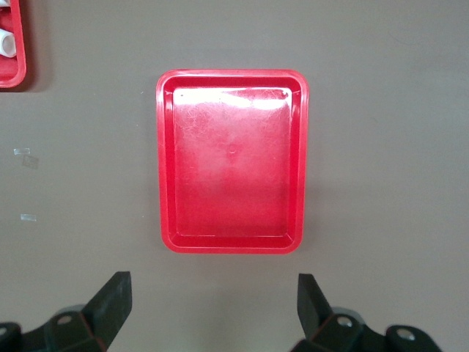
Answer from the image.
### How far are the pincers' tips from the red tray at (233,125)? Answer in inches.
15.4 in

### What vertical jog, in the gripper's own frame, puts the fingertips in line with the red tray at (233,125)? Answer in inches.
up 4.5 in

